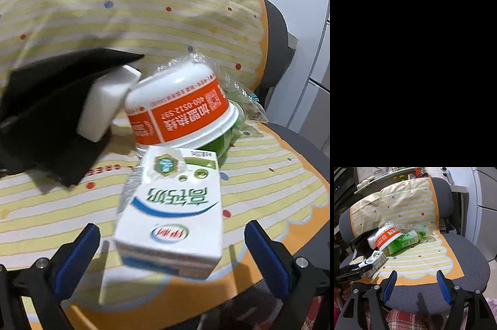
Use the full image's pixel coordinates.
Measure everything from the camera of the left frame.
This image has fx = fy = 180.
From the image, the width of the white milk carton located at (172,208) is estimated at 6.9 centimeters.
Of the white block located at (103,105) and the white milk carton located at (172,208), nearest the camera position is the white milk carton.
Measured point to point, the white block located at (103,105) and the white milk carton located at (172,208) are 12.3 centimeters apart.
